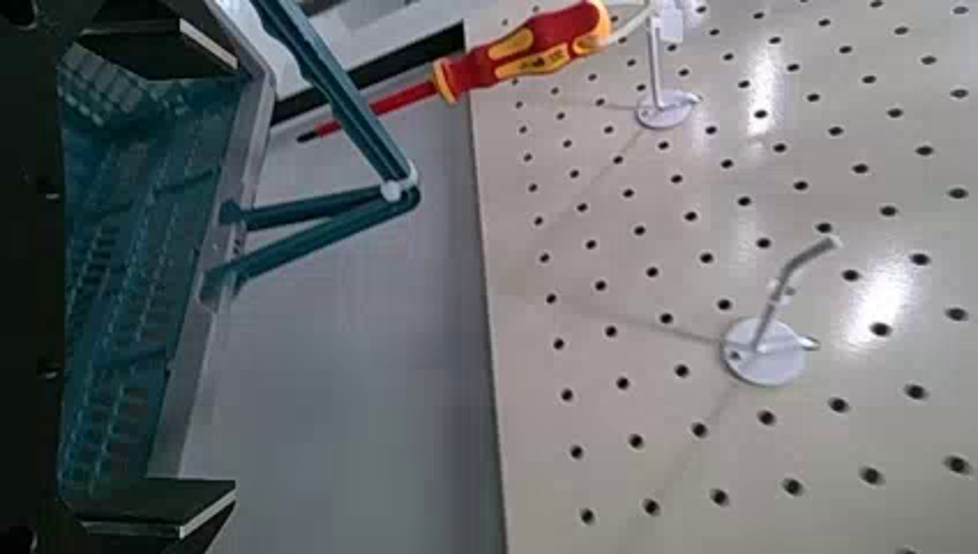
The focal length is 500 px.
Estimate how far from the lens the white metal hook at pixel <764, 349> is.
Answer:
Roughly 9.1 inches from the viewpoint.
